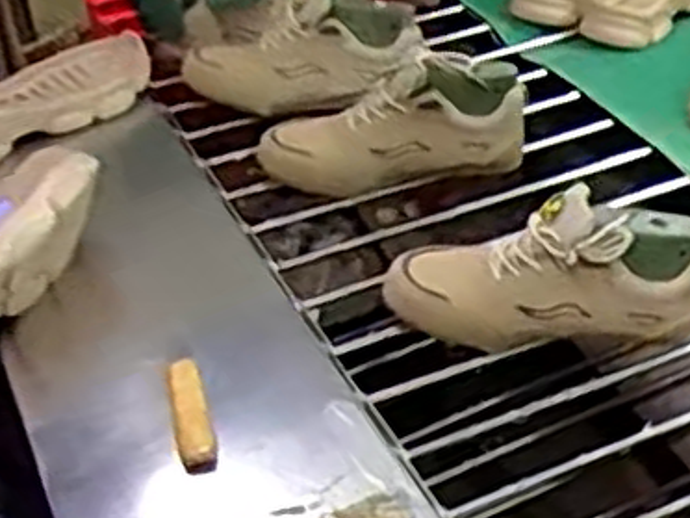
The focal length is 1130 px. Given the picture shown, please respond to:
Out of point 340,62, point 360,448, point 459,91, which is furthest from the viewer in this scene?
point 340,62

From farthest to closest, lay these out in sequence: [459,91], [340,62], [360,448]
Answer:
[340,62], [459,91], [360,448]

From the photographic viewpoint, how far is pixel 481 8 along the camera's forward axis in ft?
4.56

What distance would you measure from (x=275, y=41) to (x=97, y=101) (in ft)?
0.63

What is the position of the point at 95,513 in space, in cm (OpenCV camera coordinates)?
(-16.7, 17.1, 76.4)

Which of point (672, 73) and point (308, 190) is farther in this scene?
point (672, 73)

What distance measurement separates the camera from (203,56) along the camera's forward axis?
1.21 metres

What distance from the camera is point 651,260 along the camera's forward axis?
887 millimetres

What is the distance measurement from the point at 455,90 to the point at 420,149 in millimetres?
67

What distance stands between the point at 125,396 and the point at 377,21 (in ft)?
1.74

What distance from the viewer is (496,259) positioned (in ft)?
3.01

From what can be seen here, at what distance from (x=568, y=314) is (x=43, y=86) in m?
0.61

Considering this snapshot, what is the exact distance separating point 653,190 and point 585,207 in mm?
257

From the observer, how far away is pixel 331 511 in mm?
775

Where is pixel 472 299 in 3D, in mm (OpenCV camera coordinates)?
(103, 33, 903)

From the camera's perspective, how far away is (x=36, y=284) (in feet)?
3.06

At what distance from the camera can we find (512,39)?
4.504ft

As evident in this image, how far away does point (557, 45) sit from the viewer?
131.3 cm

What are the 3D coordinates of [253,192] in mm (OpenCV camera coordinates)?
(-94, -69, 1176)

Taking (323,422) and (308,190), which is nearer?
(323,422)

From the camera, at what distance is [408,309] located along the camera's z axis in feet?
3.02

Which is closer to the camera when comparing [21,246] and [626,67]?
[21,246]

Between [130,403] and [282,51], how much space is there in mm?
474
